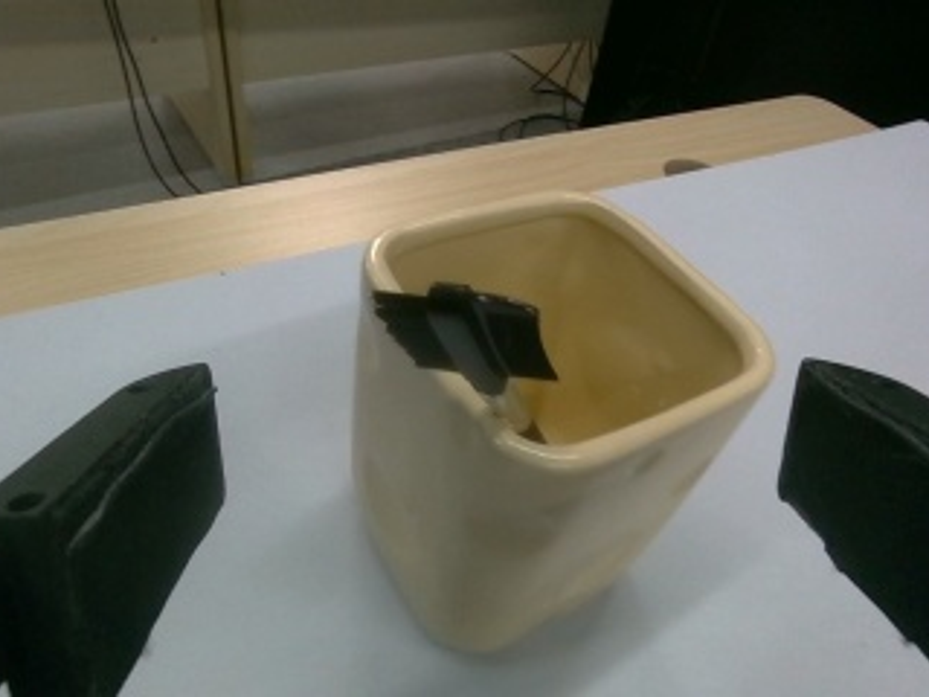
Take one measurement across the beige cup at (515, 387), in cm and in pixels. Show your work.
Real size ≈ 12.2 cm
Endpoints: (378, 544), (651, 234)
Size in the image = √((651 − 378)² + (544 − 234)²) = 413 px
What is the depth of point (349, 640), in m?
0.194
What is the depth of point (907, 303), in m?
0.356
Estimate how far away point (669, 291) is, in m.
0.169
